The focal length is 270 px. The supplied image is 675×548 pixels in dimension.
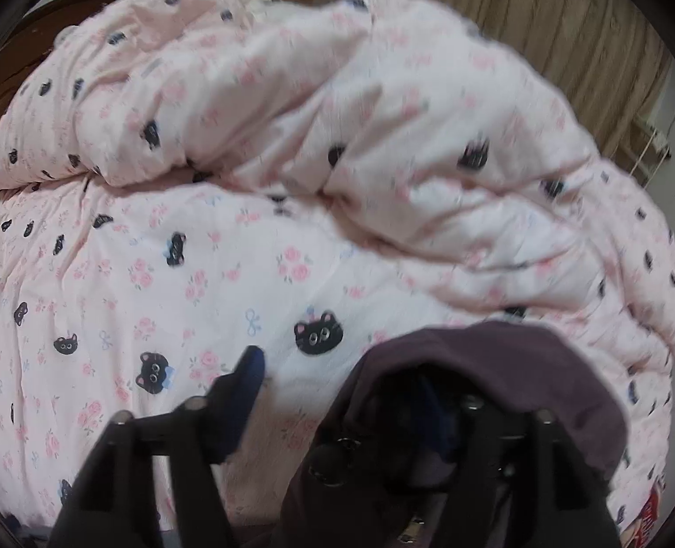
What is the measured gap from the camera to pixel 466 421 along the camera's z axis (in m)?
0.069

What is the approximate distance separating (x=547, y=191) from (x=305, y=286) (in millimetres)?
236

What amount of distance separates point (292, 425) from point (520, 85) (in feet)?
1.001

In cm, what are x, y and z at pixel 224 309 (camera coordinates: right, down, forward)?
(-8.5, 2.7, 19.2)

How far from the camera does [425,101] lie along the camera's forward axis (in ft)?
0.462

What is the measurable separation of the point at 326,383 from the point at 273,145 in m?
0.206

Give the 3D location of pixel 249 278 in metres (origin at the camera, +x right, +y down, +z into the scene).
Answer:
(-0.065, 0.003, 0.194)

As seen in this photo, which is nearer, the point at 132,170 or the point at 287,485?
the point at 287,485

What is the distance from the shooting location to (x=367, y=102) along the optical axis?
6.35 inches

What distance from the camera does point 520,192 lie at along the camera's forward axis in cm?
19.6

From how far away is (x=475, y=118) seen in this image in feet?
0.464

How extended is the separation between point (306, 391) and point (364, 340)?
2.06 inches

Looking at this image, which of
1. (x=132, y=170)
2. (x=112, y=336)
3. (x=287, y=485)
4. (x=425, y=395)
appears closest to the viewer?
(x=425, y=395)

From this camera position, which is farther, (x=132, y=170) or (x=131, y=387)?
(x=132, y=170)

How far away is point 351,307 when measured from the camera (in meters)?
0.178

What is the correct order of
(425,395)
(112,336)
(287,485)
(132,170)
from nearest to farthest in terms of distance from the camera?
(425,395) → (287,485) → (112,336) → (132,170)

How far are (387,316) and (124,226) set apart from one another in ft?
0.940

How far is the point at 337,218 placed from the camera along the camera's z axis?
25.9 cm

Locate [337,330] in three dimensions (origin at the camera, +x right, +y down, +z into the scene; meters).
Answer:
(0.000, 0.037, 0.175)

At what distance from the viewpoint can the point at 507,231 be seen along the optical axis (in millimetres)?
187

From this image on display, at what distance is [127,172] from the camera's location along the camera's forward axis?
0.761ft

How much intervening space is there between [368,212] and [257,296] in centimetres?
10.5
